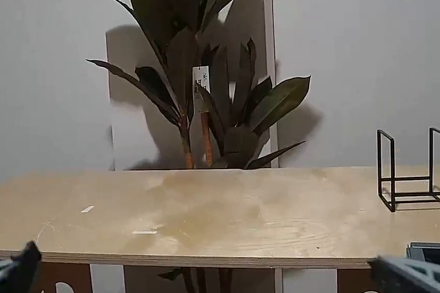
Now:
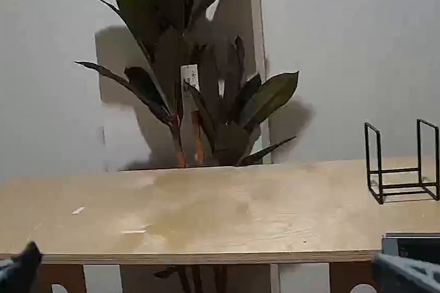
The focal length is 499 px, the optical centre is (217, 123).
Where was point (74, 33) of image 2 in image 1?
[86, 31]
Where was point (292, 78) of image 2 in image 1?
[303, 82]
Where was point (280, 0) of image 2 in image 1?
[292, 5]
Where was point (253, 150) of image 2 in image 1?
[261, 153]
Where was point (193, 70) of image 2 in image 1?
[204, 71]
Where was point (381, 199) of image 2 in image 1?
[392, 207]
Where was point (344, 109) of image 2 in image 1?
[352, 116]
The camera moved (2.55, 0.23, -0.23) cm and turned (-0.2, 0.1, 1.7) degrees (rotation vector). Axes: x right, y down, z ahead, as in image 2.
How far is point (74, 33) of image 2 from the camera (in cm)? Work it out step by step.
Same point in image 1: (86, 31)
Lens distortion: small
Corrected for the turn = (86, 31) rotated by (0.2, -0.1, -1.7) degrees = (82, 33)
Parallax in x = 82 - 74 = 8 px, too small to triangulate
Depth ≈ 172.9 cm
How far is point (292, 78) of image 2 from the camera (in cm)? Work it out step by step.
Same point in image 1: (303, 82)
Lens distortion: small
Corrected for the turn = (303, 82) rotated by (0.2, -0.1, -1.7) degrees = (301, 78)
Parallax in x = 301 - 292 = 9 px, too small to triangulate
Depth ≈ 133.8 cm
